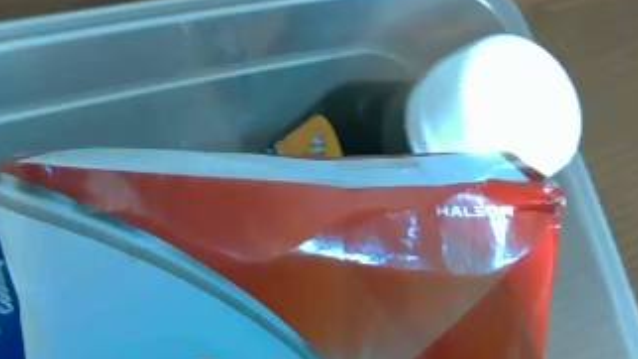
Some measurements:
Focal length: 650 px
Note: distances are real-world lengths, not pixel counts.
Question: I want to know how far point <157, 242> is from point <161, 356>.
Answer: 1.2 cm

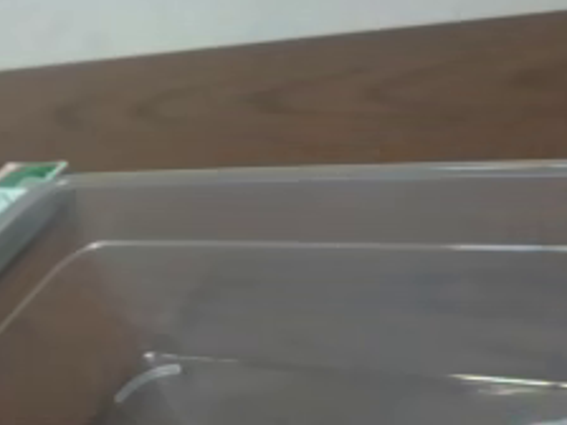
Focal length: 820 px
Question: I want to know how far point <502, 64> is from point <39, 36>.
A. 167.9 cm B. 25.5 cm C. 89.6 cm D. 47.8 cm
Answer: D. 47.8 cm

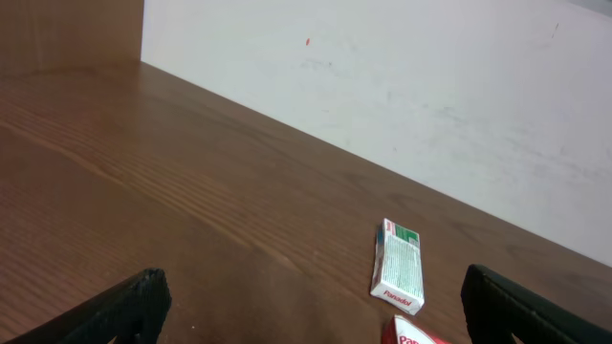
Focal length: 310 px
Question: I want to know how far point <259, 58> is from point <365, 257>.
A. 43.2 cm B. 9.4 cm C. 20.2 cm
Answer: A. 43.2 cm

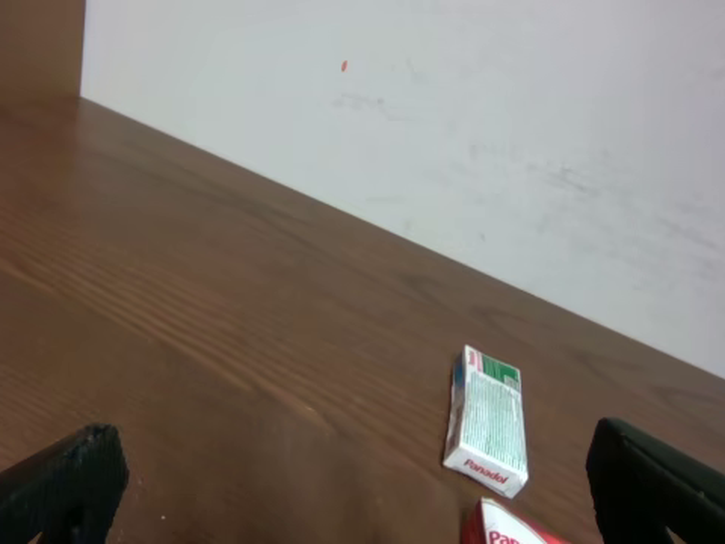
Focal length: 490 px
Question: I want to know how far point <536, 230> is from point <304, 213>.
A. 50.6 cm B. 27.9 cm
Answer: B. 27.9 cm

